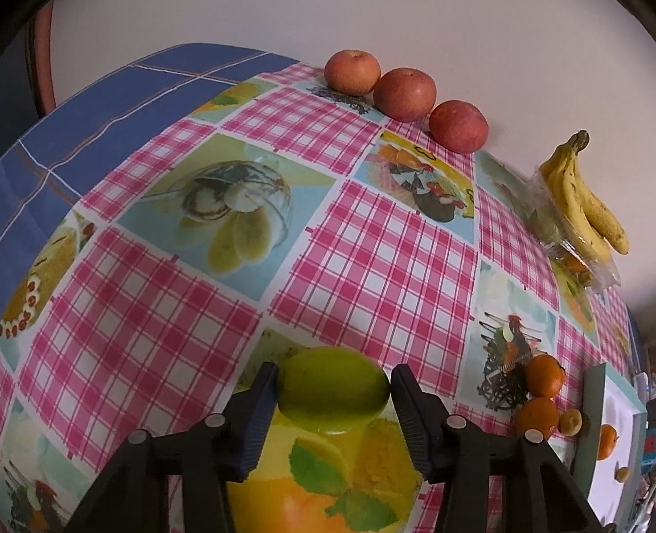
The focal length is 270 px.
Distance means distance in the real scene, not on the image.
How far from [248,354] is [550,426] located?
0.202 meters

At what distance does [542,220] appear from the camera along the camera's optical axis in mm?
250

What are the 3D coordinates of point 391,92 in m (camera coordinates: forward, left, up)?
(0.278, -0.075, 0.213)

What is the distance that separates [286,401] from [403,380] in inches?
1.80

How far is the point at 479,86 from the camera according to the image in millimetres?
292

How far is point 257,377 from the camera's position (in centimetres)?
9.5

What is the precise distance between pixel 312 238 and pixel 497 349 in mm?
156

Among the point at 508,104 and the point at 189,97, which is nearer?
the point at 189,97

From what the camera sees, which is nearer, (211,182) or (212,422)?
(212,422)

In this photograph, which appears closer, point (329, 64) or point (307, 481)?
point (307, 481)

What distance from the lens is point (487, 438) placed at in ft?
0.185

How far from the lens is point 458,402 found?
0.140m

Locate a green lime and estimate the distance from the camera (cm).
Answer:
[333,387], 9.4 cm

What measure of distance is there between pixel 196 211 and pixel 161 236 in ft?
0.093

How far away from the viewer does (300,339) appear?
13.7cm

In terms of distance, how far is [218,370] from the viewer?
118 mm

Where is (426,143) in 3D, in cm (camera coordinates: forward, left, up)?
(29.5, -11.8, 15.3)

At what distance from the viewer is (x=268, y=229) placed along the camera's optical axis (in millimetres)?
167
